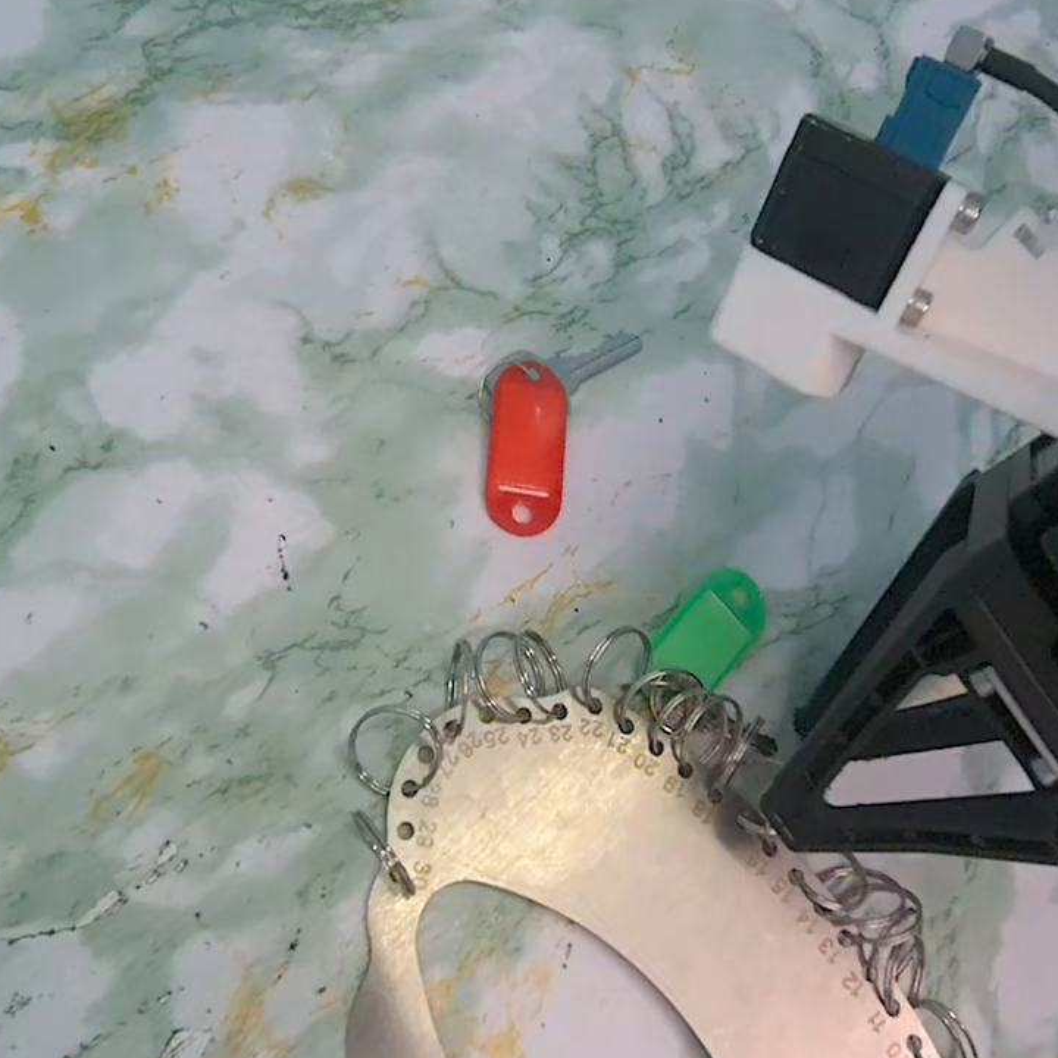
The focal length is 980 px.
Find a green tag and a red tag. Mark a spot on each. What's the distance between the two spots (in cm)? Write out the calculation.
Green tag: at (716, 623), depth ~ 27.8 cm
Red tag: at (529, 397), depth ~ 27.8 cm
Offset in the image plane ~ 7.9 cm
Depth offset = 27.8 - 27.8 = 0.0 cm
Total distance = sqrt(offset in the image plane**2 + depth offset**2) = sqrt(7.9**2 + 0.0**2) = 7.9 cm
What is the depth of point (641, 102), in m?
0.334
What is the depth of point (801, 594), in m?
0.293
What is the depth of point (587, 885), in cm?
25.1
